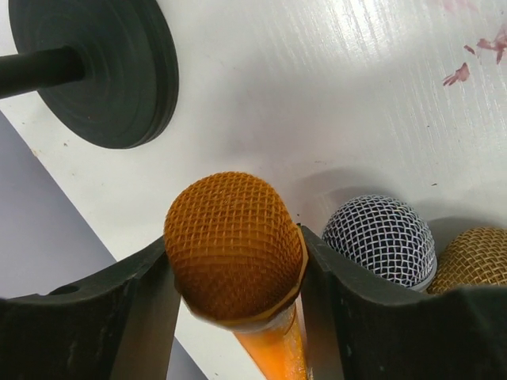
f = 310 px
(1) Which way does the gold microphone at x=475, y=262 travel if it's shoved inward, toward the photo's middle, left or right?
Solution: left
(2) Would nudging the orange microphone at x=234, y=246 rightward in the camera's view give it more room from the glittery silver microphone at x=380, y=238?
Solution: no
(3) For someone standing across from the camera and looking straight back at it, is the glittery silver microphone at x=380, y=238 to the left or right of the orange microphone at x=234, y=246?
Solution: left
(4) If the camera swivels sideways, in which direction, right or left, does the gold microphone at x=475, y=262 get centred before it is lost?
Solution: right
